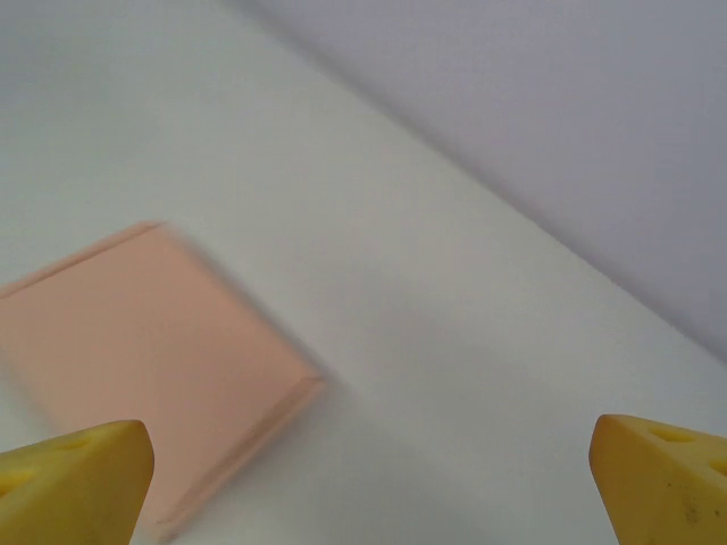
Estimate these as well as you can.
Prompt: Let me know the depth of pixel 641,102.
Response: ~363 mm.

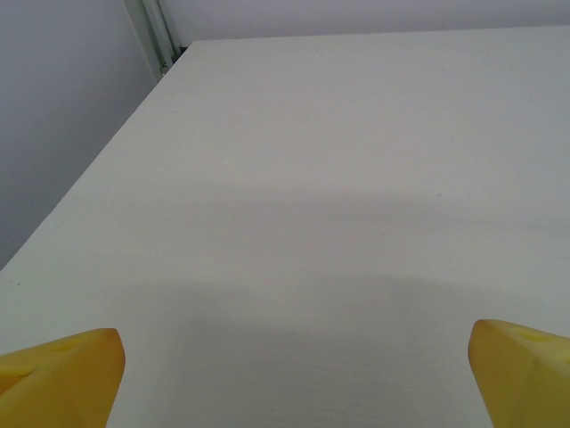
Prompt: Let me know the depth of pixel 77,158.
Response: ~388 mm.

